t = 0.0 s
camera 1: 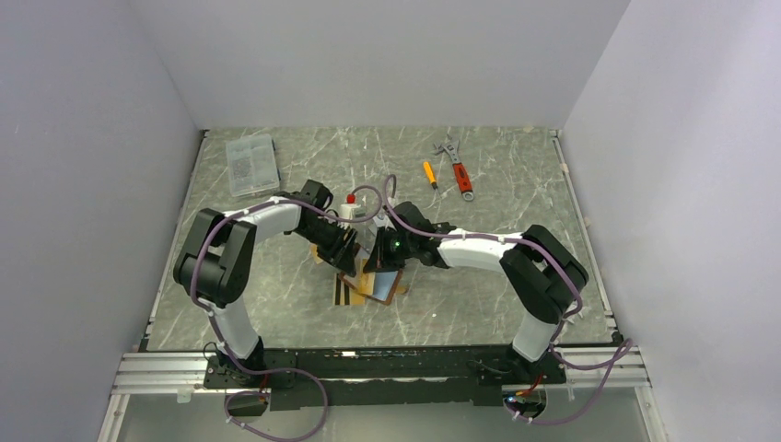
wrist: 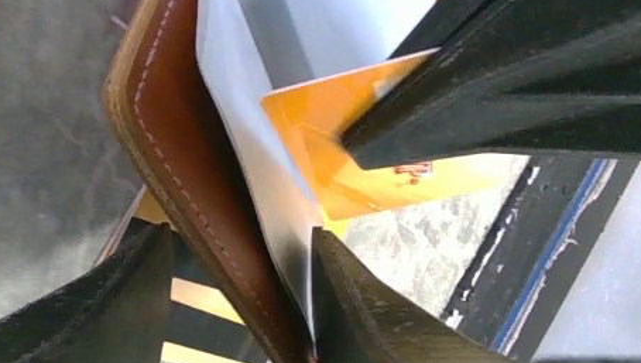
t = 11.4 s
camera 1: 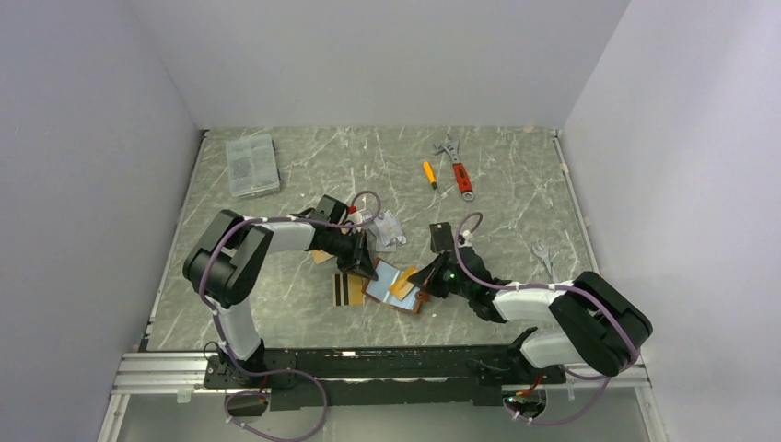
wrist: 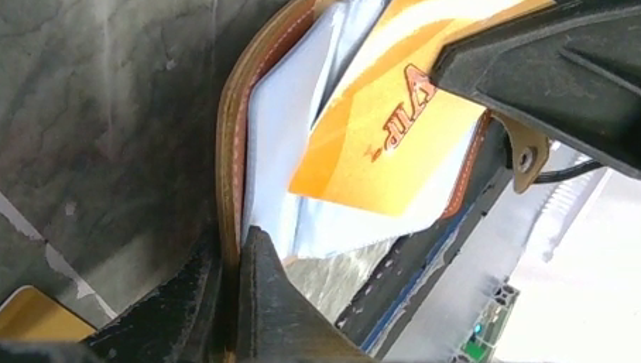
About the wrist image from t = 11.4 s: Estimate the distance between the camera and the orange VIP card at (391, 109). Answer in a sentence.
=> The depth is 7.2 in.
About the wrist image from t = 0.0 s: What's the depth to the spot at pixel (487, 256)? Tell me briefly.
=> Approximately 12.3 in.
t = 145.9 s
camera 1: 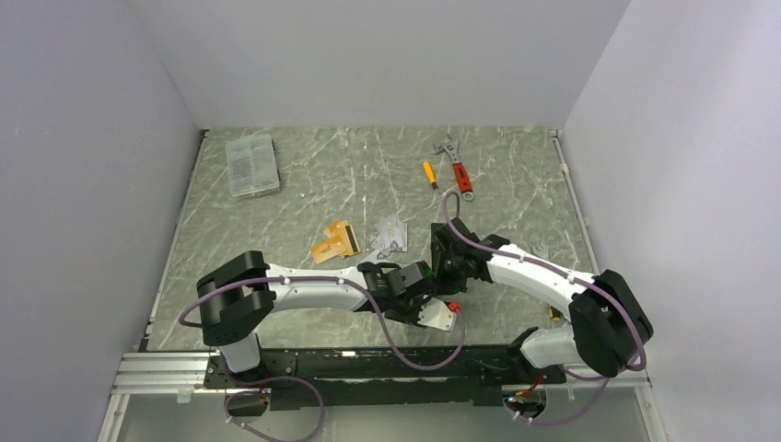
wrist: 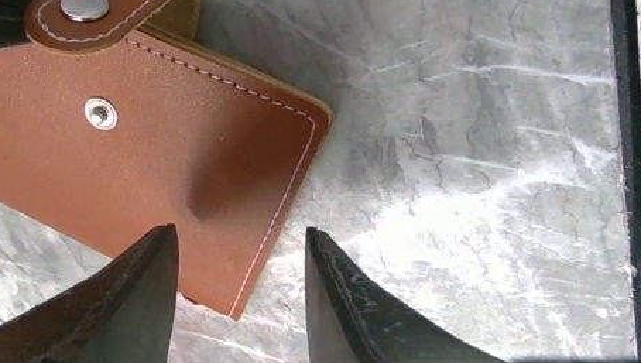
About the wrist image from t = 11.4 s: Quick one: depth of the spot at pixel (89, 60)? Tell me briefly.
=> Depth: 4.2 in.
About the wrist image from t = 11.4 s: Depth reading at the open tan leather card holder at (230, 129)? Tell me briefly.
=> Somewhere near 5.3 in.
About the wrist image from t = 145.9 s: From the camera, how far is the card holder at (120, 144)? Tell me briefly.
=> About 5.5 in from the camera.
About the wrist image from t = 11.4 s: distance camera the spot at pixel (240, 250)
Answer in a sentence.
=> Its depth is about 4.9 in.
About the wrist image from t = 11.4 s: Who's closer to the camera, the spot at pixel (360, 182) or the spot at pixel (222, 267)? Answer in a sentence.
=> That would be the spot at pixel (222, 267).
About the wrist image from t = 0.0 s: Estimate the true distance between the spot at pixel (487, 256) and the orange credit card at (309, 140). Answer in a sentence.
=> It comes to 7.9 in.
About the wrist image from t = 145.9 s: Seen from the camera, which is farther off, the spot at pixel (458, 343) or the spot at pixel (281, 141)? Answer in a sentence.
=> The spot at pixel (281, 141) sits farther back.
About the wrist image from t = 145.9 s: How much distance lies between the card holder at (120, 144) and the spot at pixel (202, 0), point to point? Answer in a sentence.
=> That's roughly 1.6 in.
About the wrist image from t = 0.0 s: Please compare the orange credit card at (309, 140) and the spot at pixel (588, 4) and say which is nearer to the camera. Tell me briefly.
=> The spot at pixel (588, 4), it seems.
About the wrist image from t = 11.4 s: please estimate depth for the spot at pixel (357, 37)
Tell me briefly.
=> Estimated at 6.5 in.
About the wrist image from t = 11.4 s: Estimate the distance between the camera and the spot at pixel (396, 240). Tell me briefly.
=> About 13.3 in from the camera.
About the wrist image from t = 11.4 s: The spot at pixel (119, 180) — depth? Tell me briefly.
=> Approximately 5.1 in.
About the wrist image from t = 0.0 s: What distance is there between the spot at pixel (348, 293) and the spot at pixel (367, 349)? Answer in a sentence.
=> I'd say 0.9 in.
